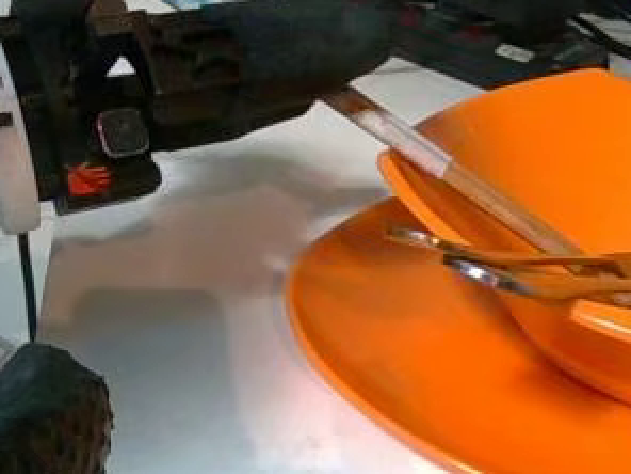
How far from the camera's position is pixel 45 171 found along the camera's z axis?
0.791 ft

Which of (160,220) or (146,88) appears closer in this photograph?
(146,88)

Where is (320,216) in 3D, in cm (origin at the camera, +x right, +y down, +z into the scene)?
(0.2, -0.8, 36.5)

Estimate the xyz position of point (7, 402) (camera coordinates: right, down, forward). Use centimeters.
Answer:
(-2.9, 1.6, 8.1)

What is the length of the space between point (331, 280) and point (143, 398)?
0.07m

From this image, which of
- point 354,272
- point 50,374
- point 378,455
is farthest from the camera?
point 354,272

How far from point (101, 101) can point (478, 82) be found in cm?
34.2

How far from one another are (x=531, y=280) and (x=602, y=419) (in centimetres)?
8.1

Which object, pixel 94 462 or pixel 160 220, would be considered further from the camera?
pixel 160 220

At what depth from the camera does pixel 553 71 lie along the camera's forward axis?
504mm

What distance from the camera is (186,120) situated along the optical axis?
0.824 ft

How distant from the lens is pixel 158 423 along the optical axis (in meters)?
0.25

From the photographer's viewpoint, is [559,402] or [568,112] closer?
[559,402]

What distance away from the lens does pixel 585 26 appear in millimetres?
632

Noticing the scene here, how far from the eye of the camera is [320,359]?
0.25 meters

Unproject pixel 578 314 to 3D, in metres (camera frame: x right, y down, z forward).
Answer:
(0.061, 0.018, 0.194)

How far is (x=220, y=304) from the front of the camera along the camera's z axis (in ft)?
0.99

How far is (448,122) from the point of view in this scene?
1.031 ft

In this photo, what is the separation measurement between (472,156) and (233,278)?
0.322ft

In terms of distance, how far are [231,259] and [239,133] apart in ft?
0.25

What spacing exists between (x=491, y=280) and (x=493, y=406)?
3.21 inches

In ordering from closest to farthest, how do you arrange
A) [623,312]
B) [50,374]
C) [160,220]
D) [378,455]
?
[50,374]
[623,312]
[378,455]
[160,220]

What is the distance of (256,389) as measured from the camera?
0.26 m
